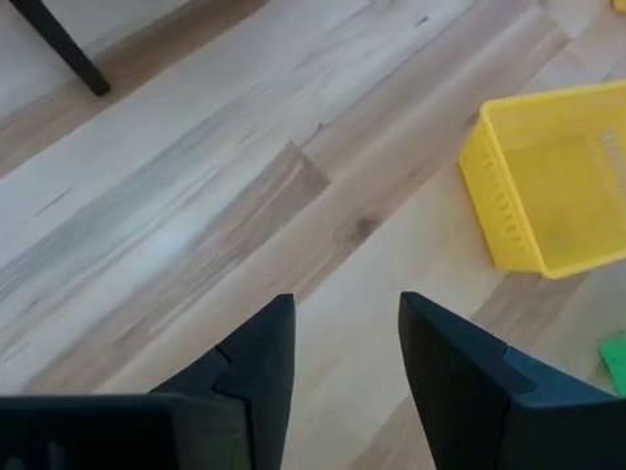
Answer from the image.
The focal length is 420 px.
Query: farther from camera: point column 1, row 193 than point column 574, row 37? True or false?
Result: false
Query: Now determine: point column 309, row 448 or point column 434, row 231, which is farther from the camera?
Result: point column 434, row 231
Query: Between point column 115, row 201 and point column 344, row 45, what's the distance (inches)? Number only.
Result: 7.9
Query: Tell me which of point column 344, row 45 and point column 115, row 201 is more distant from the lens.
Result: point column 344, row 45
